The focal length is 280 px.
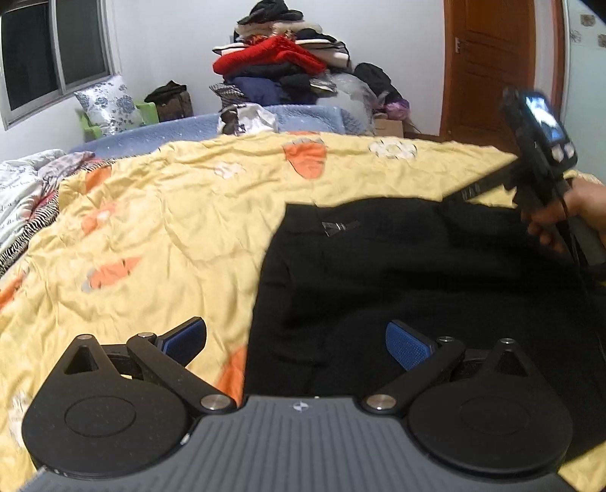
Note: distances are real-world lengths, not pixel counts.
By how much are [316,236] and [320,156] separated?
264 millimetres

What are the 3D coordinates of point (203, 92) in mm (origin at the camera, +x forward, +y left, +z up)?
(2261, 953, 1565)

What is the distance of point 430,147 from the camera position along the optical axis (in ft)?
1.801

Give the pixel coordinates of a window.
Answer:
[53, 53]

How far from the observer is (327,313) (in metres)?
0.241

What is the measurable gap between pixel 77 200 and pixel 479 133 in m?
2.731

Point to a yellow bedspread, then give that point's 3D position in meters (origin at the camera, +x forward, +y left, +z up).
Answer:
(158, 235), at (0.361, 0.203, 0.028)

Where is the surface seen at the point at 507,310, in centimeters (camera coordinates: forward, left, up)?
(21.6, -19.6, -5.3)

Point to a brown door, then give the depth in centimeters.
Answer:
(492,67), 158.5 centimeters

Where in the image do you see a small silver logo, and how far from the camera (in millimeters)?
(335, 227), 329 millimeters

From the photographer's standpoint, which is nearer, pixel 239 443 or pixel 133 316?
pixel 239 443

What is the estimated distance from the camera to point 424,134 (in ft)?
7.047

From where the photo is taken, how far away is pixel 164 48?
1.953 m

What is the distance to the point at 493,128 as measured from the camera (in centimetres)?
191.7

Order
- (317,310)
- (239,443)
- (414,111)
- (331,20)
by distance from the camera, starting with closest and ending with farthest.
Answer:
1. (239,443)
2. (317,310)
3. (331,20)
4. (414,111)

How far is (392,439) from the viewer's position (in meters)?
0.048

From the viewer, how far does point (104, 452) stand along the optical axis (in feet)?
0.115

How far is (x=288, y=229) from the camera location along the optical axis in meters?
0.336

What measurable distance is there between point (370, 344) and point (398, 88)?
7.850 feet

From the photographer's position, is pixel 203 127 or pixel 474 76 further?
pixel 474 76

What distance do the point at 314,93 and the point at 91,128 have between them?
160.2cm
